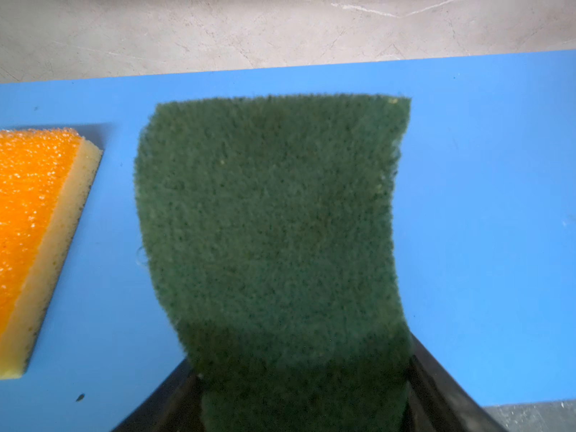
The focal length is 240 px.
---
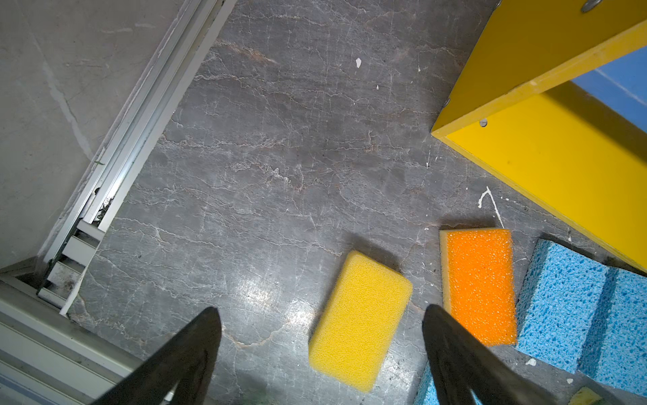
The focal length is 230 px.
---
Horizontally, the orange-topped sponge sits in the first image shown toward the left.
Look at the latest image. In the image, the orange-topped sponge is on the right.
